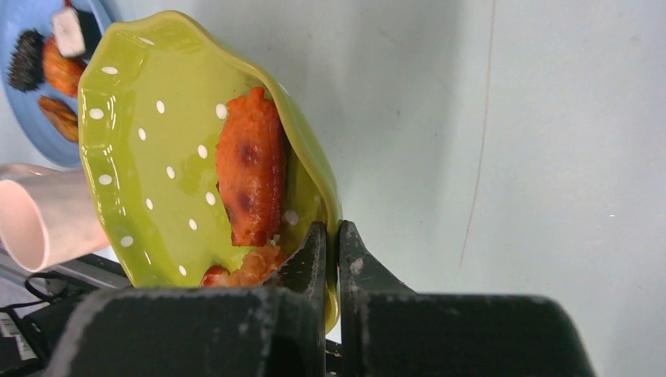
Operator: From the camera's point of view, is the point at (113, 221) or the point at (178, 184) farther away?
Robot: point at (113, 221)
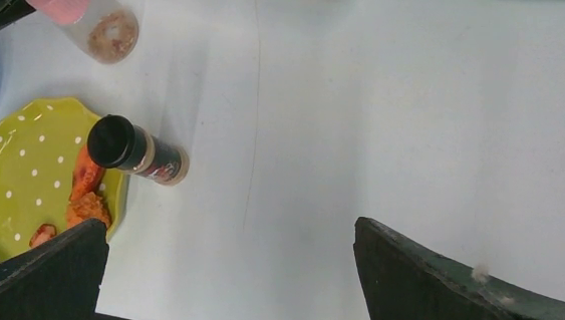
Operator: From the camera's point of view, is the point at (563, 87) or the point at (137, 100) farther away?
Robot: point at (137, 100)
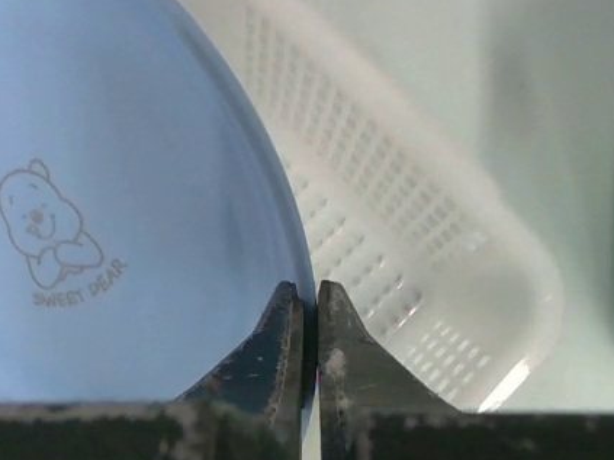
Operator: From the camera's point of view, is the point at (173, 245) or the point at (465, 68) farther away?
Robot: point at (465, 68)
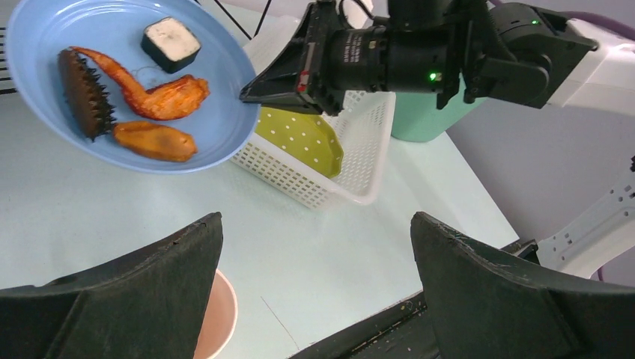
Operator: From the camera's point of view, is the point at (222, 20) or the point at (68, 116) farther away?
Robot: point at (222, 20)
